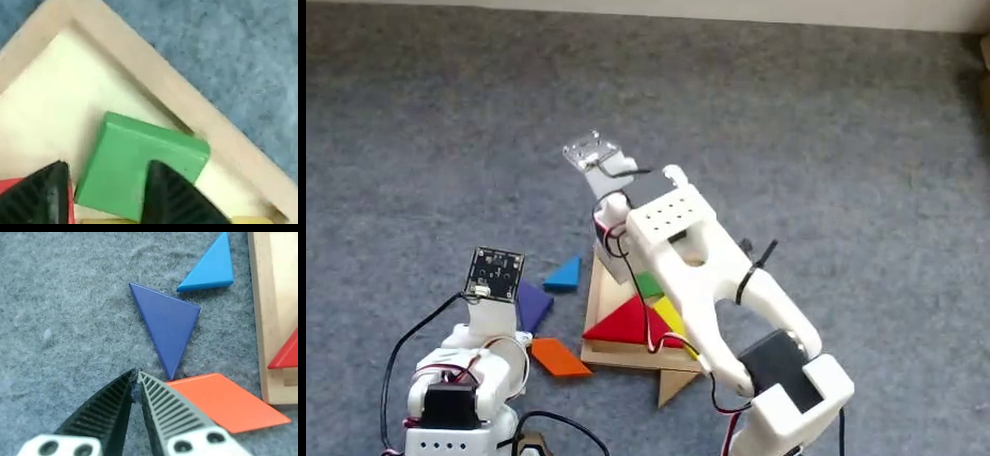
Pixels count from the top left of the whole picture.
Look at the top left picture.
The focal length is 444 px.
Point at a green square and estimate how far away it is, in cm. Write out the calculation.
Position in the image: (134, 162)
Edges: (130, 219), (157, 125)
Size in the image = √((157 - 130)² + (219 - 125)²) = 98 px
Real size ≈ 3.4 cm
Depth = focal length · real size / size in the image = 444 · 3.4 / 98 = 15.4 cm
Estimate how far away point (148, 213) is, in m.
0.116
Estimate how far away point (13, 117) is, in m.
0.150
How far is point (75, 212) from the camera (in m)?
0.161
